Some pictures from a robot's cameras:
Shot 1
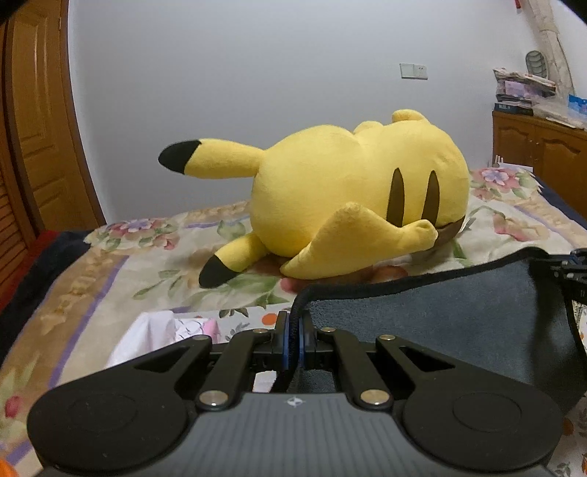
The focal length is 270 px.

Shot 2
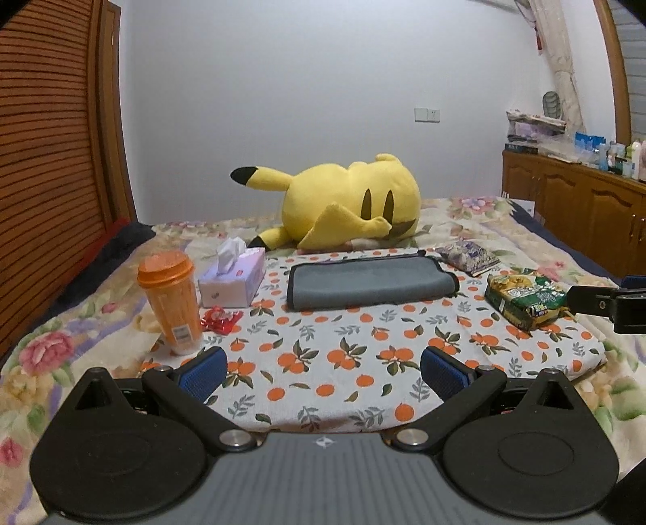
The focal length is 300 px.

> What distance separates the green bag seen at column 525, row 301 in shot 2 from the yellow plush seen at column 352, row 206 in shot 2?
491 mm.
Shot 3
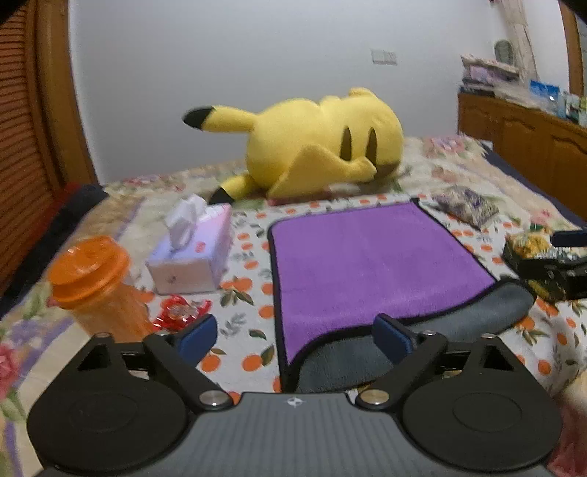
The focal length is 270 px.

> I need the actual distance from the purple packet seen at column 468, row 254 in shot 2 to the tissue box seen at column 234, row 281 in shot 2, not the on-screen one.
475 mm.
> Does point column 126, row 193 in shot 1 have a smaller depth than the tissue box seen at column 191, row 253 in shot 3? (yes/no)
No.
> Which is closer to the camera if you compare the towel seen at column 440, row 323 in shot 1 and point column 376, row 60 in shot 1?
The towel seen at column 440, row 323 in shot 1.
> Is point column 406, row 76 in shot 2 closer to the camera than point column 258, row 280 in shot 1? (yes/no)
No.
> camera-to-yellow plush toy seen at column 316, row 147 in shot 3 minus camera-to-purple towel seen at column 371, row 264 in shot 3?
128 mm.
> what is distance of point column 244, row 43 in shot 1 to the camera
1062 mm.
